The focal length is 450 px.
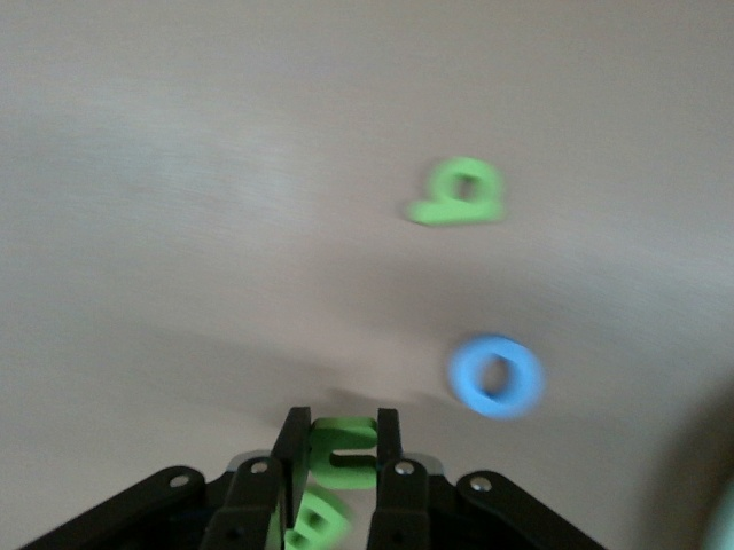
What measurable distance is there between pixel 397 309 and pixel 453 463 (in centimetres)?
6.9

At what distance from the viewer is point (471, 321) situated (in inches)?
6.99

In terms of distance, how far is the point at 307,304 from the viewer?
178 millimetres

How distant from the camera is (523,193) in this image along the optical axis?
17.1 cm

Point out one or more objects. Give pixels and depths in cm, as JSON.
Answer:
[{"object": "green letter", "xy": [325, 452], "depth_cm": 14.5}]

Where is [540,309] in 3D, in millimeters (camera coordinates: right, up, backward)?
(68, -12, -177)

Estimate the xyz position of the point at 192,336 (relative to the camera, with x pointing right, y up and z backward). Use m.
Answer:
(-0.073, -0.023, -0.180)

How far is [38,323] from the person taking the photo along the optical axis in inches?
7.11

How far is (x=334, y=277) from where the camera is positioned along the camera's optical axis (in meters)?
0.176

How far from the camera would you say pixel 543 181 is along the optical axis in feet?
0.560

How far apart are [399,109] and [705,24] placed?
117 mm

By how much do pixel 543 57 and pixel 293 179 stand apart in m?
0.105

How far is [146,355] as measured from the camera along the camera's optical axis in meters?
0.181

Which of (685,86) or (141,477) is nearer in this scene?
(685,86)

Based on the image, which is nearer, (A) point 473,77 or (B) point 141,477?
(A) point 473,77

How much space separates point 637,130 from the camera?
16.8cm
